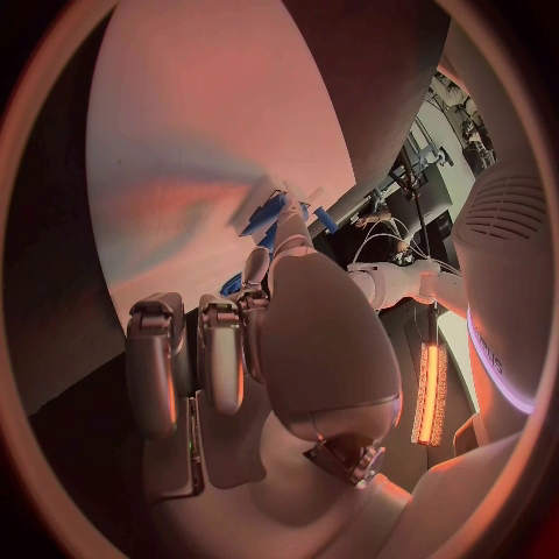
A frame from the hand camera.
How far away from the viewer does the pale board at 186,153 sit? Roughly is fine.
roughly 6 cm

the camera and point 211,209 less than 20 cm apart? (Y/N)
Y

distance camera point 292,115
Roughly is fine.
roughly 7 cm

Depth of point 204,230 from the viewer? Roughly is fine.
roughly 12 cm

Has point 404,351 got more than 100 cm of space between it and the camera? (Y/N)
Y

